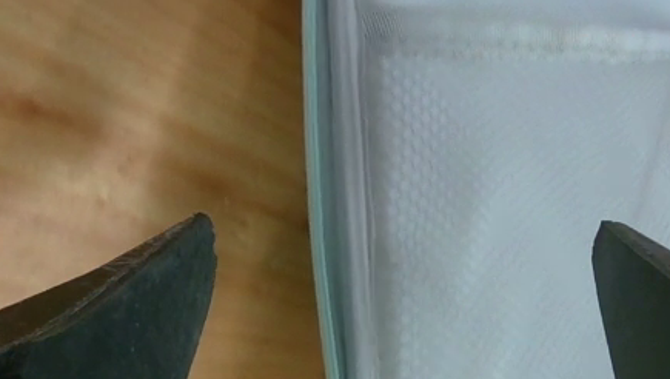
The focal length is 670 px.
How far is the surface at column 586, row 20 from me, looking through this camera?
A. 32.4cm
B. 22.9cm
B. 22.9cm

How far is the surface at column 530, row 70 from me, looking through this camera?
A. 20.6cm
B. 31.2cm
A. 20.6cm

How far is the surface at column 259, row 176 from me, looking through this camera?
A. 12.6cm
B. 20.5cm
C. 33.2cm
B. 20.5cm

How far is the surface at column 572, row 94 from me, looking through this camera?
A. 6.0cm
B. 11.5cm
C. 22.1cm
C. 22.1cm

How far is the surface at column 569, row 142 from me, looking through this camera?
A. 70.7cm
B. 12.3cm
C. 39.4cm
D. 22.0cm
D. 22.0cm

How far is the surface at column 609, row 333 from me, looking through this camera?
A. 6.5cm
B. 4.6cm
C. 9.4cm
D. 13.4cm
D. 13.4cm

